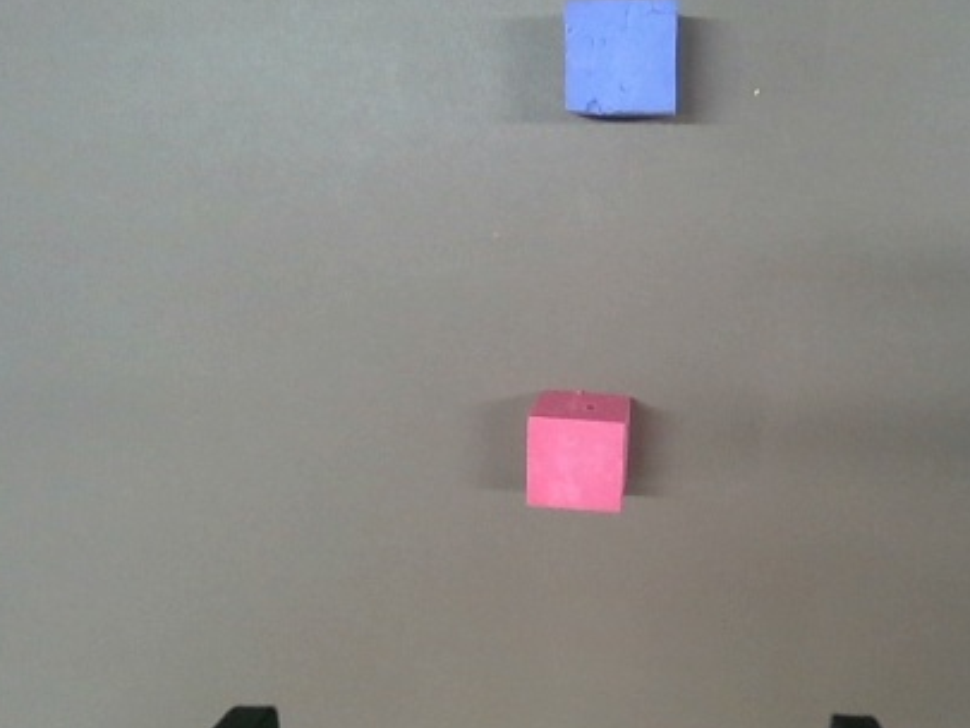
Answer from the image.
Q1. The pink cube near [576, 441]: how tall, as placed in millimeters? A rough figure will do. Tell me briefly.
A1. The pink cube near [576, 441] rises 59 mm from the table.

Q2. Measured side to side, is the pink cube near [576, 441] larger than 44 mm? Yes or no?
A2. Yes

